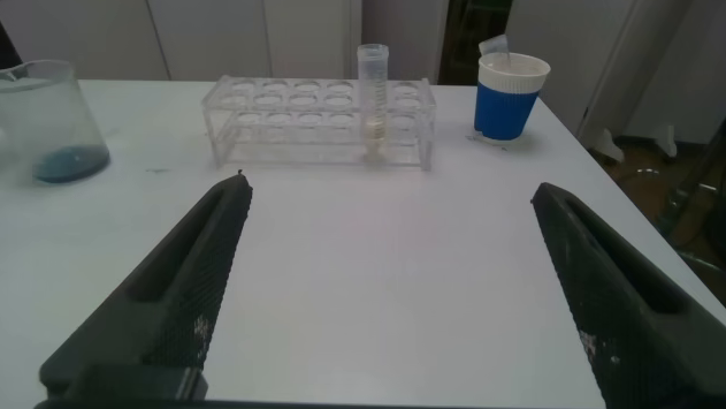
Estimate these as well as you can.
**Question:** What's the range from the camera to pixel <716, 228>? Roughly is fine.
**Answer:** ~50 inches

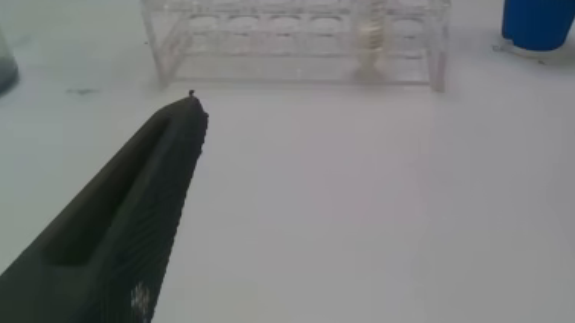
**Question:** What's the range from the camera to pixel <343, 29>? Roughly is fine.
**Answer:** ~15 inches

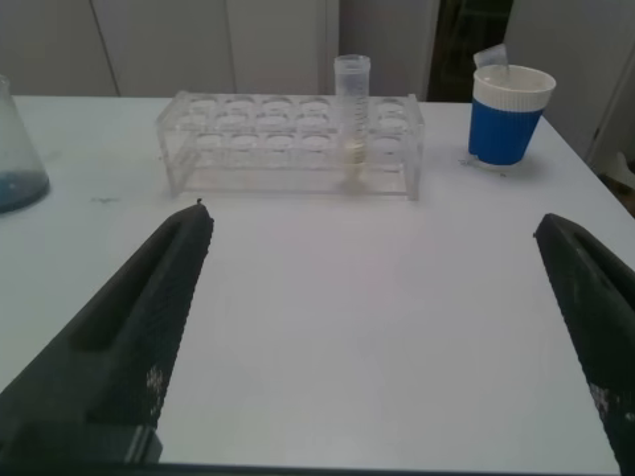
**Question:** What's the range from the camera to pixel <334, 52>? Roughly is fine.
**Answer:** ~42 inches

